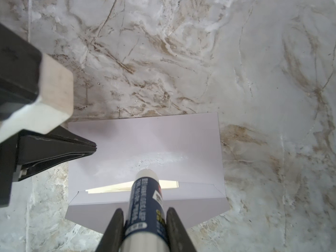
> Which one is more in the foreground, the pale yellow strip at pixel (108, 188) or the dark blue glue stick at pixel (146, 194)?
dark blue glue stick
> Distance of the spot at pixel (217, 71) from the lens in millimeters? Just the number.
250
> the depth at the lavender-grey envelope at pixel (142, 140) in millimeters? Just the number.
229
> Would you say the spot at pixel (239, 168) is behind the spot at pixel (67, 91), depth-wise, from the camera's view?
Yes
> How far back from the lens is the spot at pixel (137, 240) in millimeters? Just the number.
68
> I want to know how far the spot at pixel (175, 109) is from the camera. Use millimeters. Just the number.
239
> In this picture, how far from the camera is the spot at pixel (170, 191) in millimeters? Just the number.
226
